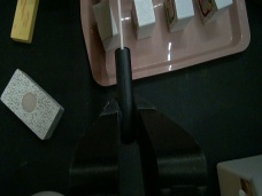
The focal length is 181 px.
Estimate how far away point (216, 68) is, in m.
0.243
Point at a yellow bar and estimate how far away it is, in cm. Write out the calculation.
Position in the image: (25, 6)
Edges: (17, 6), (37, 10)
Apparent size = √((37 − 17)² + (10 − 6)²) = 20 px
Physical size ≈ 2.8 cm
Distance = focal length × physical size ÷ apparent size = 181 × 2.8 ÷ 20 = 25.3 cm
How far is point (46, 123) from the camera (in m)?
0.217
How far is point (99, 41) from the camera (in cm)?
24.8
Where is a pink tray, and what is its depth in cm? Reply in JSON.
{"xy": [167, 48], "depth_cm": 24.6}
